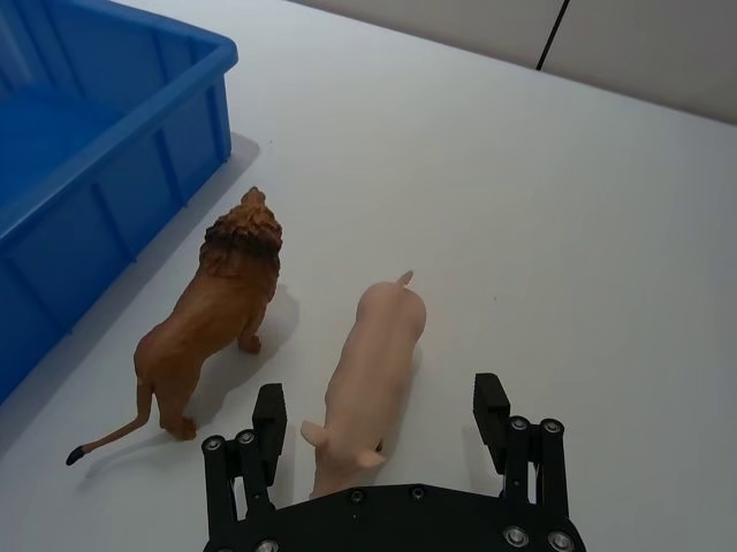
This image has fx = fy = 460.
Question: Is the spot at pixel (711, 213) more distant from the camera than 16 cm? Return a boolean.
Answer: True

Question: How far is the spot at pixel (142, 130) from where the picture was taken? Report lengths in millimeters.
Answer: 201 mm.

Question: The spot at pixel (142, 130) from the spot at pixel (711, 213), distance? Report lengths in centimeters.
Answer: 37.0 cm.

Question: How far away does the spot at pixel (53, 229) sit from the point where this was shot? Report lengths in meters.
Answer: 0.177 m.

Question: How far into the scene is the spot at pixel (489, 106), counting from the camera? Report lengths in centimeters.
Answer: 38.0 cm.

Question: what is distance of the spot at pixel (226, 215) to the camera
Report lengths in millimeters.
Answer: 179 mm.

